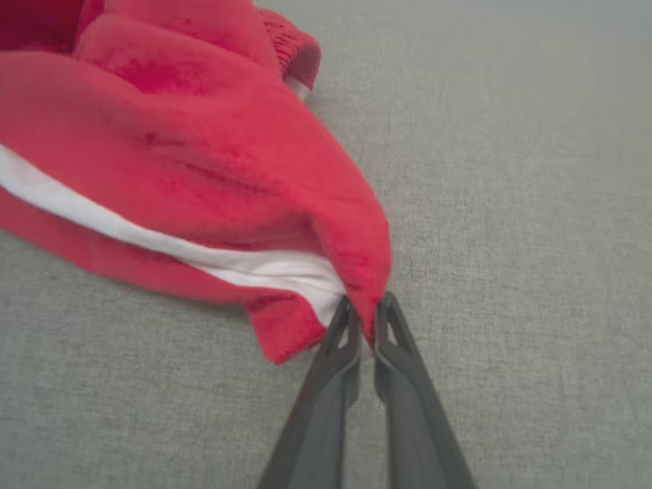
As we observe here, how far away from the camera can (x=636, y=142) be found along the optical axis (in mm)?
197

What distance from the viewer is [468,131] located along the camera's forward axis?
0.19 m

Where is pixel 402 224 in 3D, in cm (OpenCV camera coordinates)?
(3.5, -1.0, 15.8)

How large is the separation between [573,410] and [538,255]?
69 mm

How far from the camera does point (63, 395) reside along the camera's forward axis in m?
0.13

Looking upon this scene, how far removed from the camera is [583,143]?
19.3 centimetres

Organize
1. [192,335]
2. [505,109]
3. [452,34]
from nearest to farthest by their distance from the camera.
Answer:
[192,335]
[505,109]
[452,34]

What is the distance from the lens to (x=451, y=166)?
17.9cm

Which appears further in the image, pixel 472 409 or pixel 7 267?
pixel 7 267

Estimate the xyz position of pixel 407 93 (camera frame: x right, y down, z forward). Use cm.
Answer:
(5.0, -9.3, 21.3)

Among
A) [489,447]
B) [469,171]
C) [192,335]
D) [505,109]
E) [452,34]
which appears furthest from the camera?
[452,34]

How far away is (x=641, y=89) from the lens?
23.3 centimetres

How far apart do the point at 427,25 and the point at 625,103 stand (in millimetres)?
156

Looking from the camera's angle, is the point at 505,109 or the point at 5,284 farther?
the point at 505,109

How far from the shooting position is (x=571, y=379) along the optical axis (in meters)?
0.12

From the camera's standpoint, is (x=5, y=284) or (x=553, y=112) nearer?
(x=5, y=284)

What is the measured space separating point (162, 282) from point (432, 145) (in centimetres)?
14.7

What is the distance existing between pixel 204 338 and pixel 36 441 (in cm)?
6.5

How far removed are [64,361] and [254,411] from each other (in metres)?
0.07

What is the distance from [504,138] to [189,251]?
0.18 metres

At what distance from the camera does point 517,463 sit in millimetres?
106

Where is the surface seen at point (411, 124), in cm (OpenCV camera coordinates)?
(4.9, -6.8, 19.6)

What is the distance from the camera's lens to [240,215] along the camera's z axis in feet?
0.35
